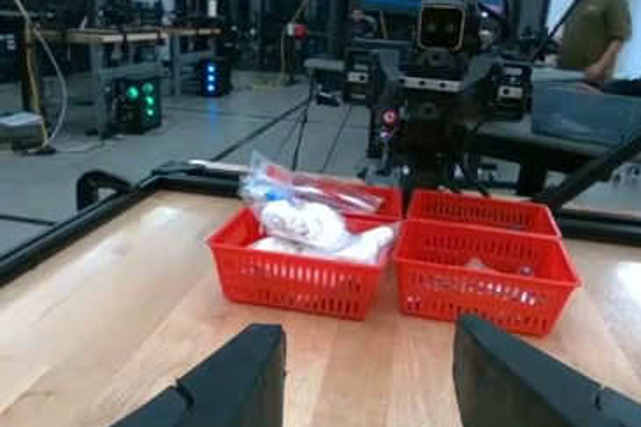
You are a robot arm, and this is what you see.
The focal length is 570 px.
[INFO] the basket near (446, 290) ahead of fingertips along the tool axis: 338 millimeters
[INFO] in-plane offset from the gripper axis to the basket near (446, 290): right: 101 millimeters and down: 153 millimeters
